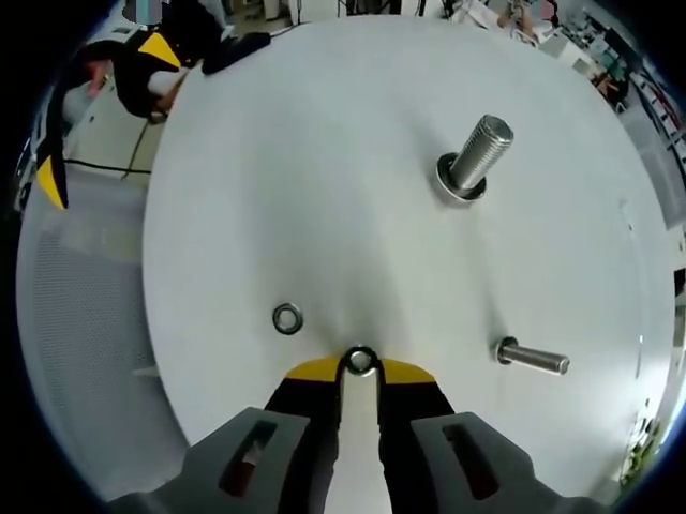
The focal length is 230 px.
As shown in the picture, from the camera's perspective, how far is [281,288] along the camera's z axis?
0.432 feet

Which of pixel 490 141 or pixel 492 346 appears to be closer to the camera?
pixel 490 141

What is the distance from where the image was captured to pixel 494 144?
7.9 centimetres

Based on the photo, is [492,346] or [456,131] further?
[456,131]

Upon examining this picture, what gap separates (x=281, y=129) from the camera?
6.11 inches

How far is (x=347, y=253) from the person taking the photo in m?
0.13

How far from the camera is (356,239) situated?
13.5cm

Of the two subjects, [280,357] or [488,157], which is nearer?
[488,157]

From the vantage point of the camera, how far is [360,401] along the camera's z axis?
11.7 cm

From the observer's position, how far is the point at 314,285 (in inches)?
5.17

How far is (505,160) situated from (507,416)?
7.88 inches

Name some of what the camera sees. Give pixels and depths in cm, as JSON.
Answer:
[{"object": "small washer", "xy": [361, 361], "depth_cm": 12.0}]

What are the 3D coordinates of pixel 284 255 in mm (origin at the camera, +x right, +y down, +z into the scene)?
(-41, -4, 135)

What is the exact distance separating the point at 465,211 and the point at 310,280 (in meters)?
0.11

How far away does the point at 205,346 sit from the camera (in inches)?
4.98

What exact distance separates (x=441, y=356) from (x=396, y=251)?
0.07 meters

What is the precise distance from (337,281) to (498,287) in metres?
0.10

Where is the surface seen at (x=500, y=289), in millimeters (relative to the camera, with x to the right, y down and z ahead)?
(97, 18, 125)
